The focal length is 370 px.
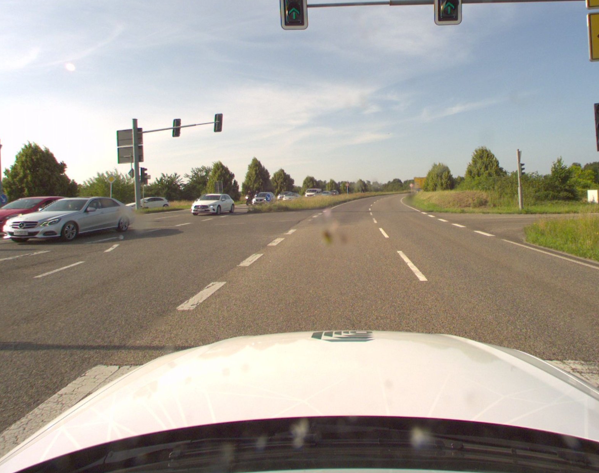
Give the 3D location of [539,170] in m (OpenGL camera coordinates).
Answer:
(20.25, 5.37, -28.93)

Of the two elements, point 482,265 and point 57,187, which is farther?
point 57,187

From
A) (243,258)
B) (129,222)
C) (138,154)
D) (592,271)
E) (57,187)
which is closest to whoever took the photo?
(592,271)

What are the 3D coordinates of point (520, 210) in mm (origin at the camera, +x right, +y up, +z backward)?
(14216, 1629, -22464)

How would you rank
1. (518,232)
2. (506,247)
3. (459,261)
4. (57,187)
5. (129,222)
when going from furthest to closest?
1. (57,187)
2. (129,222)
3. (518,232)
4. (506,247)
5. (459,261)

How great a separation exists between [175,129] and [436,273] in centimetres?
2708

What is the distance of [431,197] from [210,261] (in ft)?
115

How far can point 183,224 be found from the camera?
19.0 metres

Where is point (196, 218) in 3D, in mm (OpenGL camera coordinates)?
(-6030, 1159, -23217)

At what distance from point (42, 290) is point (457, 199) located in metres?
29.8

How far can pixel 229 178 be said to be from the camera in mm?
68026

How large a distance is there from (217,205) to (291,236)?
14.4 m

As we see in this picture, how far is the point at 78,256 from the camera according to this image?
1001cm

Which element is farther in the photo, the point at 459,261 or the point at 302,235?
the point at 302,235

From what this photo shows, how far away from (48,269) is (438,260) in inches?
321

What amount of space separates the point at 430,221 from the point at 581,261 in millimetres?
10414

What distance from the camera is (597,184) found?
63.0m

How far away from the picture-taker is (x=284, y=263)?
821cm

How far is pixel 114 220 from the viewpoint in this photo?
15402 mm

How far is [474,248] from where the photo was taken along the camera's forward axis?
31.0 ft

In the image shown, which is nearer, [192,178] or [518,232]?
[518,232]

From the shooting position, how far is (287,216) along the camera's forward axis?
23516 mm

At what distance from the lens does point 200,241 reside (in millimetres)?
12402
